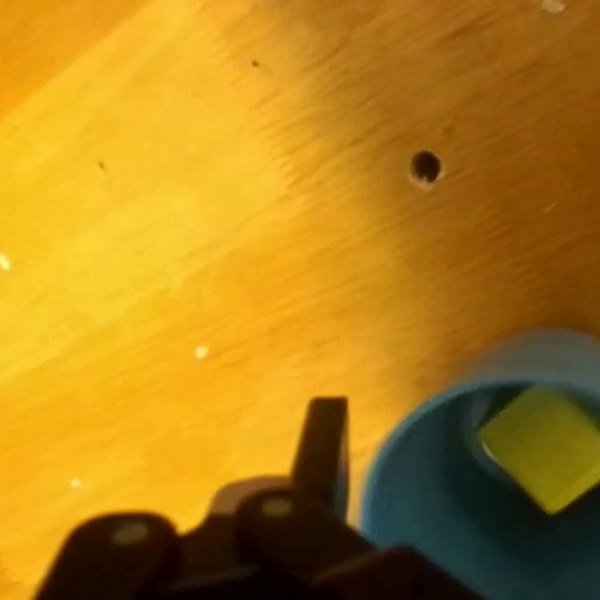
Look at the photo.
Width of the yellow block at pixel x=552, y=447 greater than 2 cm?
yes

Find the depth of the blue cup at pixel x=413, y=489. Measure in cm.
around 25 cm

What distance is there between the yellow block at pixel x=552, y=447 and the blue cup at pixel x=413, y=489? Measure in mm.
around 44 mm

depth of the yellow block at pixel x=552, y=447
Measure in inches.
around 10 in

